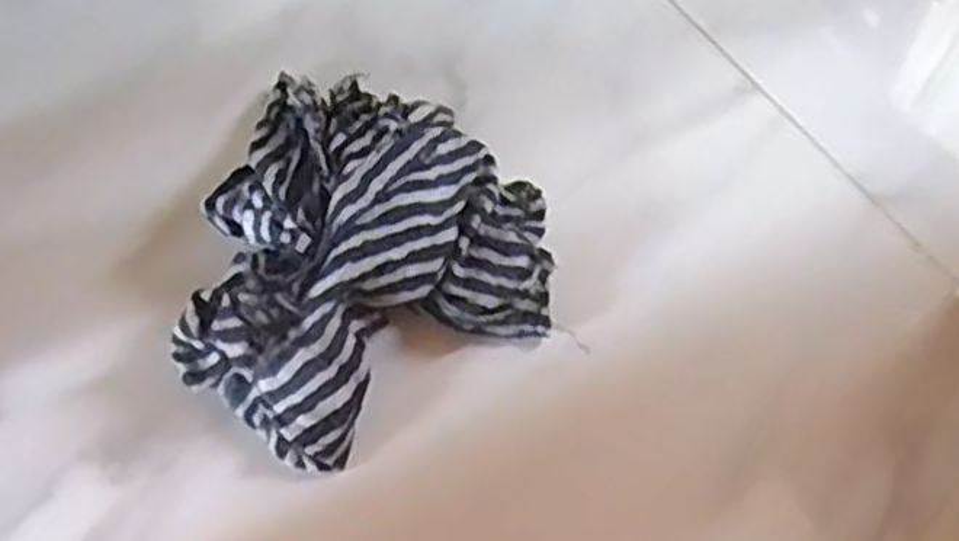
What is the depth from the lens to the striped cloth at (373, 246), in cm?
47.4
